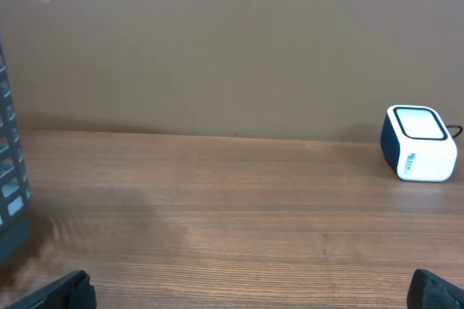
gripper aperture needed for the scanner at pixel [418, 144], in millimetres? The scanner at pixel [418, 144] has a width of 118 mm.
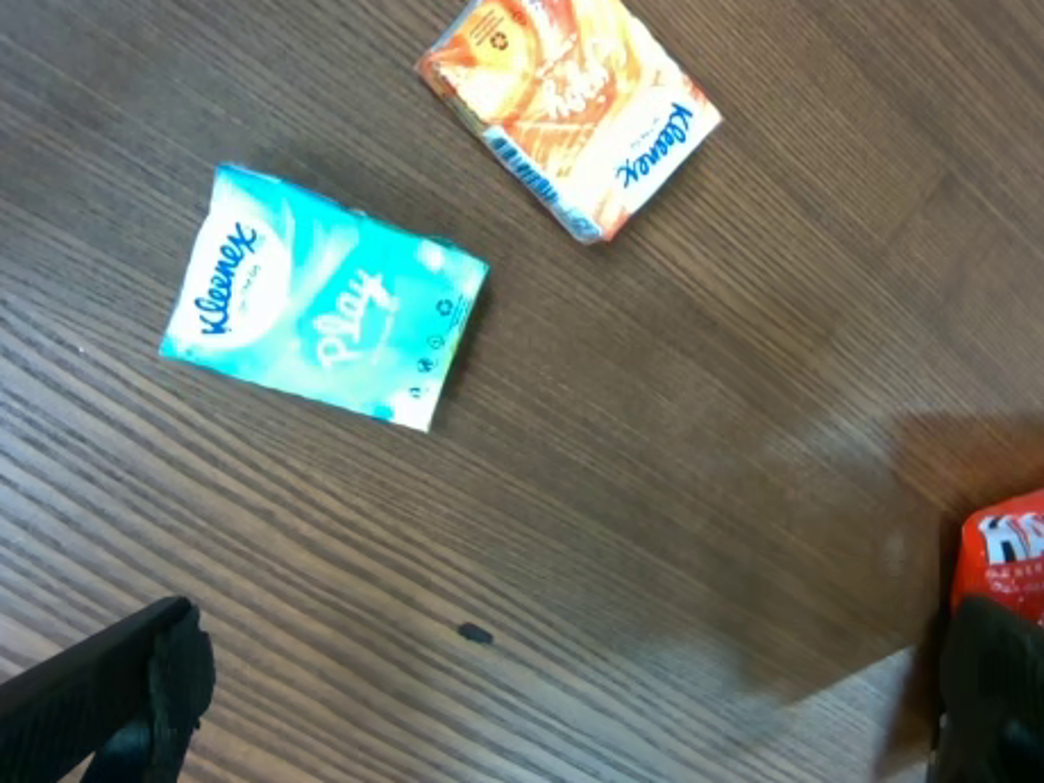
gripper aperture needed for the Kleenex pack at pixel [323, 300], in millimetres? The Kleenex pack at pixel [323, 300] has a width of 70 mm.
